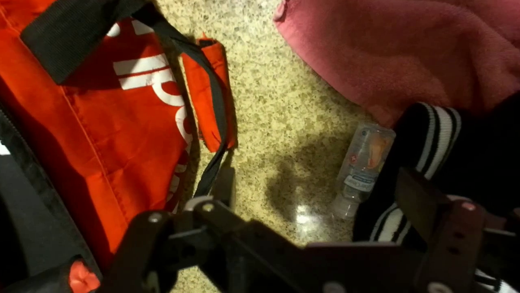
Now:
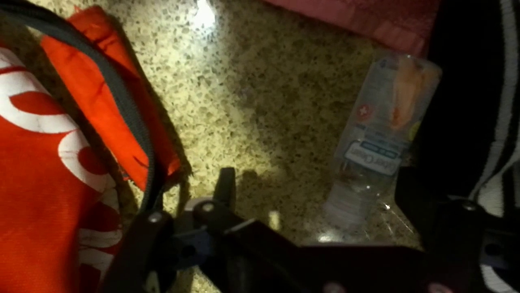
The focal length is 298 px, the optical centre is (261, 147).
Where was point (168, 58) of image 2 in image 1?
[246, 80]
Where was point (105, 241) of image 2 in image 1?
[177, 169]
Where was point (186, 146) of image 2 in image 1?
[239, 132]
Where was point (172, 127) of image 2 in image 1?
[235, 119]
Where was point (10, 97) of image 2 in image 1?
[161, 83]
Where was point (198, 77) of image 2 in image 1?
[260, 96]
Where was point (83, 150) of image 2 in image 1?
[185, 118]
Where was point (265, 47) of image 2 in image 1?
[304, 93]
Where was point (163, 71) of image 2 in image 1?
[241, 86]
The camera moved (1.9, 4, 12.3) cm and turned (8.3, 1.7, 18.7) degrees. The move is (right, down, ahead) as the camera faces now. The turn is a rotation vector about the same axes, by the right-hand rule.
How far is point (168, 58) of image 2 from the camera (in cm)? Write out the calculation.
Match in image 1: (246, 80)
Lens distortion: small
With the camera's turn undone = (246, 80) rotated by (-8.3, -1.7, -18.7) degrees = (224, 133)
Disparity in y = 133 - 58 = 75 px
Pixels from centre = 133 - 147 = -14 px
Depth = (focal length × move down - pixels from centre × move ahead) / disparity = (298 × 4 - (-14) × 12.3) / 75 = (1192 - (-172.2)) / 75 = 1364.2 / 75 = 18.2 cm
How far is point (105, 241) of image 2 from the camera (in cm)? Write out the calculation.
Match in image 1: (177, 169)
Lens distortion: small
With the camera's turn undone = (177, 169) rotated by (-8.3, -1.7, -18.7) degrees = (184, 241)
Disparity in x = 184 - 105 = 79 px
Pixels from centre = 184 - 261 = -77 px
Depth = (focal length × move right - pixels from centre × move ahead) / disparity = (298 × 1.9 - (-77) × 12.3) / 79 = (566.2 - (-947.1)) / 79 = 1513.3 / 79 = 19.2 cm
